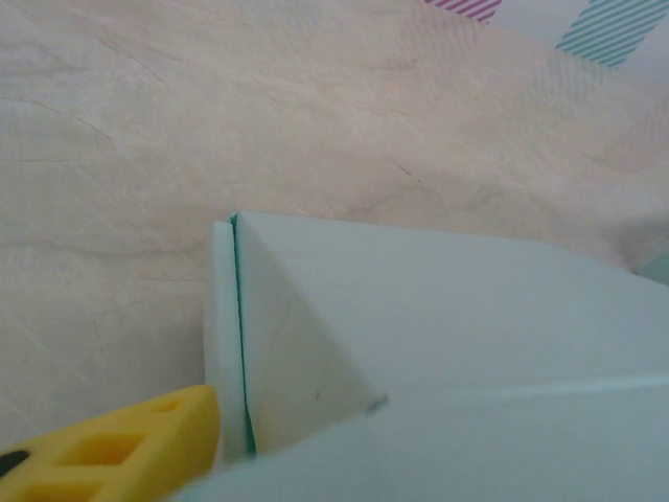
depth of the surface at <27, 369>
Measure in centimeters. roughly 13.6 cm
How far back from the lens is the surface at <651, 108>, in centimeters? roughly 42.5 cm
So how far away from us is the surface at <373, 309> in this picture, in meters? roughly 0.089 m
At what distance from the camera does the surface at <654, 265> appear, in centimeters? roughly 24.9 cm
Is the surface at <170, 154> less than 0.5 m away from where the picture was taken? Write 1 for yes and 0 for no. 1
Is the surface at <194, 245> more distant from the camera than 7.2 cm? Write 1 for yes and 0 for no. 1
